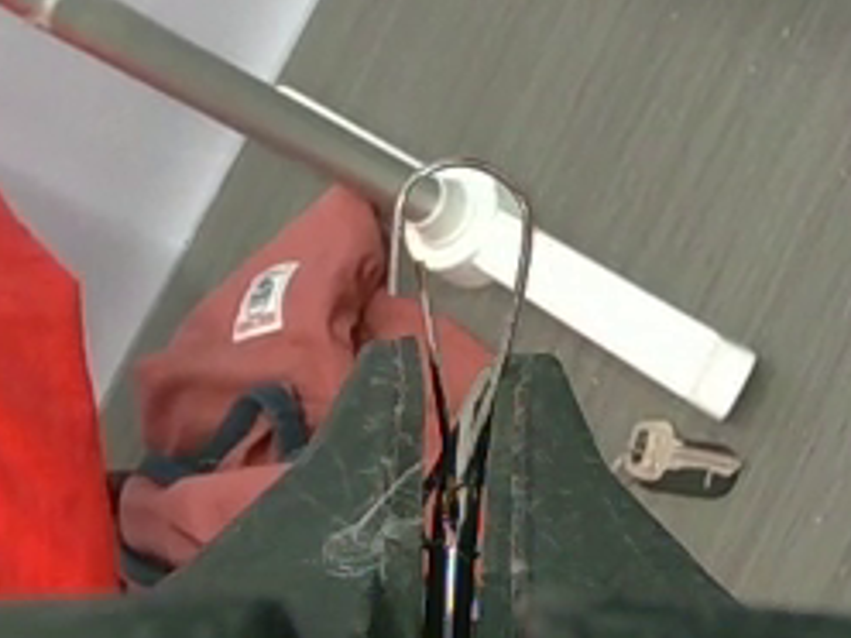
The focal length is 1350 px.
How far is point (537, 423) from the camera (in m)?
0.115
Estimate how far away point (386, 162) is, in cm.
60.3
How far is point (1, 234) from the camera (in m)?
0.603
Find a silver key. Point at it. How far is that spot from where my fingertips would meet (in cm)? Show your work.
Where the fingertips would meet: pixel (451, 375), depth ≈ 14.9 cm
Silver key: pixel (670, 464), depth ≈ 54.2 cm
Ahead = object depth − fingertip depth = 54.2 − 14.9 = 39.3 cm
Right of the fingertips ≈ 8.2 cm
Down from the fingertips ≈ 8.1 cm
Distance = √(ahead² + right² + down²) = √(39.3² + 8.2² + 8.1²) = 41.0 cm
